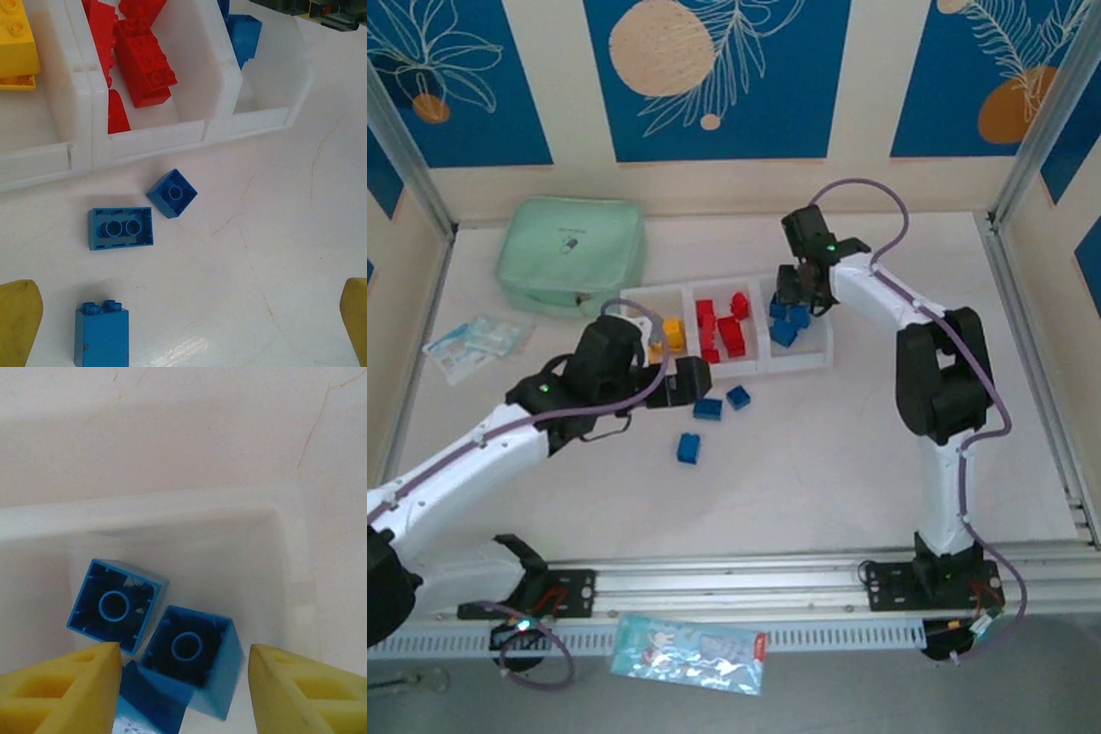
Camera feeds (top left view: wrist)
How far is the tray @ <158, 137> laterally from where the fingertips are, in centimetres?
That's 2.5 centimetres to the left.

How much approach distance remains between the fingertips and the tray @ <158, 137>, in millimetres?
I'd say 169 millimetres.

